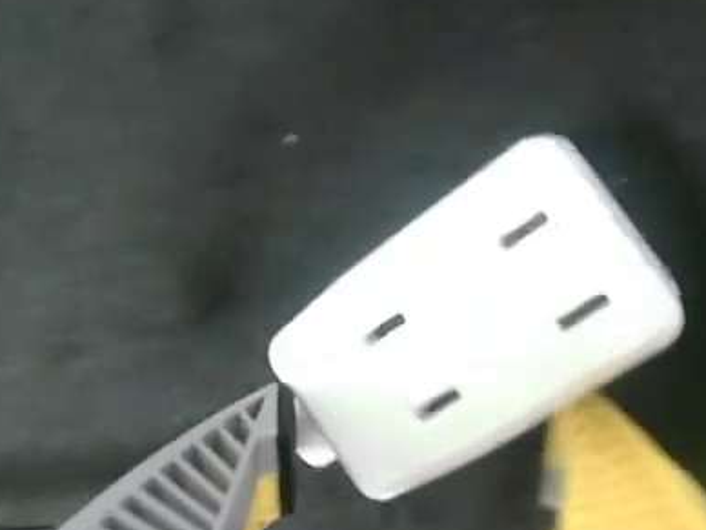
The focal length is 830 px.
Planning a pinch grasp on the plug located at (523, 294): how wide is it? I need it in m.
0.031
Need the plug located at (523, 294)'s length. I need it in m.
0.050
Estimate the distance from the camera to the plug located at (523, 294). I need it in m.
0.107
